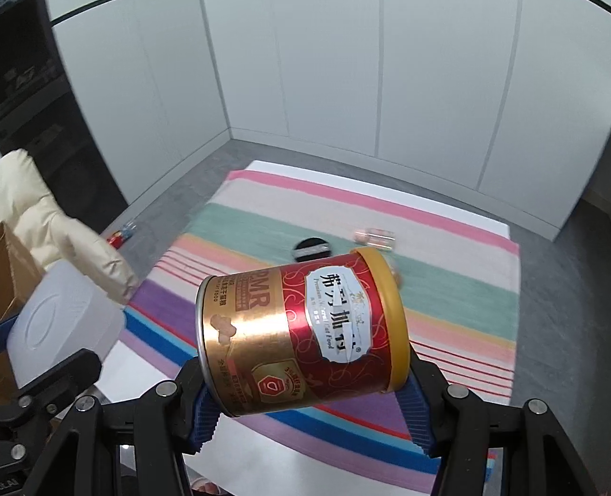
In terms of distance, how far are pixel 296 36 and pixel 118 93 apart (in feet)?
2.567

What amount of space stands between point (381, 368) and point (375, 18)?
1127mm

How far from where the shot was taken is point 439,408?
0.066 meters

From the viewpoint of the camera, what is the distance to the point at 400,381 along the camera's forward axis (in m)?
0.081

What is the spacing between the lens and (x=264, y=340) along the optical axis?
0.078 meters

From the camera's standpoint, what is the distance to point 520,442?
4.8cm

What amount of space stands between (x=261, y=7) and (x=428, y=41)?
714 mm

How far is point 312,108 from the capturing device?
4.027ft

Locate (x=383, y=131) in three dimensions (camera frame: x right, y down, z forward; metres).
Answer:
(0.324, -0.490, 1.132)

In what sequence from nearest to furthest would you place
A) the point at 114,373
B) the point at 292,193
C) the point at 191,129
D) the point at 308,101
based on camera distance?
the point at 114,373, the point at 292,193, the point at 308,101, the point at 191,129

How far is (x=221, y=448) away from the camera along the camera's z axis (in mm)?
267

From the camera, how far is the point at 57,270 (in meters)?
0.132

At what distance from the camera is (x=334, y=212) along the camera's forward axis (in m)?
0.495

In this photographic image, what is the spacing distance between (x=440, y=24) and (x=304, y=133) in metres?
0.836

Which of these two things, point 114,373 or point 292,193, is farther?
point 292,193

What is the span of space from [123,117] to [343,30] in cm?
97.0

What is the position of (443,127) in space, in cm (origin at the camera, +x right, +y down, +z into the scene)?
(52.5, -46.6, 96.5)

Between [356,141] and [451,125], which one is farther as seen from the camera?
[356,141]

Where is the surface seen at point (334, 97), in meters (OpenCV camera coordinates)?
(0.120, -0.644, 1.126)

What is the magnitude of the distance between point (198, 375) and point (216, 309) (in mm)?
24

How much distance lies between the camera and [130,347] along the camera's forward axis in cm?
35.5

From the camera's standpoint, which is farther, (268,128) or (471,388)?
(268,128)

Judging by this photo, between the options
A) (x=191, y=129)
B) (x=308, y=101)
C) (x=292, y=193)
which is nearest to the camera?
(x=292, y=193)
